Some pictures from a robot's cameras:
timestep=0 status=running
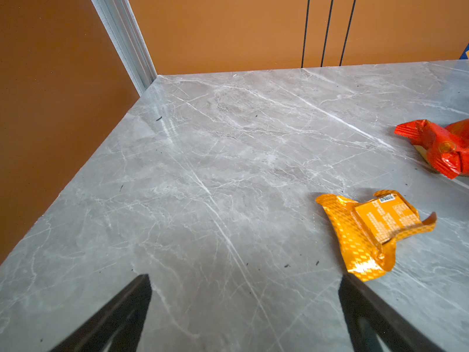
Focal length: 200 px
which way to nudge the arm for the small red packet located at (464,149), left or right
right
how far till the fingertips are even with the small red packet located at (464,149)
about 4.0 inches
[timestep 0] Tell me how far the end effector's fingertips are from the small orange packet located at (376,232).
about 4.7 inches
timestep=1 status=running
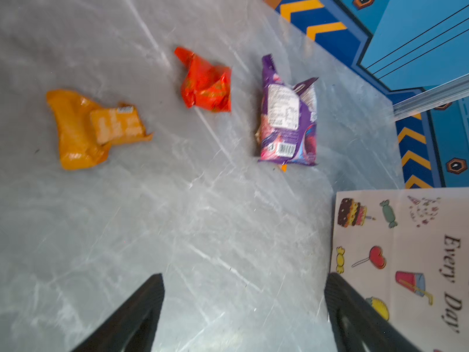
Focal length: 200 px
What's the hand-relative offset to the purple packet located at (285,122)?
right: 2.5 inches / up: 0.7 inches / forward: 9.1 inches
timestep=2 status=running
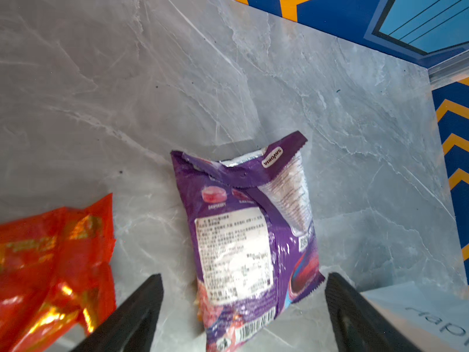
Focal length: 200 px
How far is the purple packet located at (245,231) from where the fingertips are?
about 1.8 inches
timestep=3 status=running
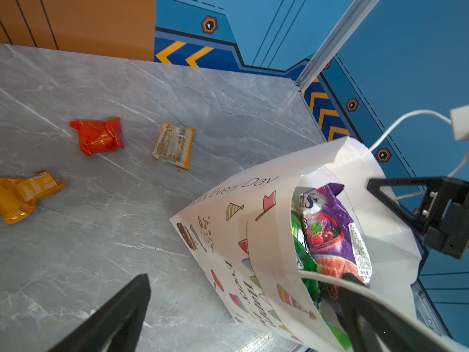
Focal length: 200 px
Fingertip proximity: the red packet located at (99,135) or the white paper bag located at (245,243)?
the white paper bag
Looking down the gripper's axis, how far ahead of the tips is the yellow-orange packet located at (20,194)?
about 7.7 inches
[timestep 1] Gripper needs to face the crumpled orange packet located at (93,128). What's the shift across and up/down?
left: 5.6 inches / up: 1.5 inches
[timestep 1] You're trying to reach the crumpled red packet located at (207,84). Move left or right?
left
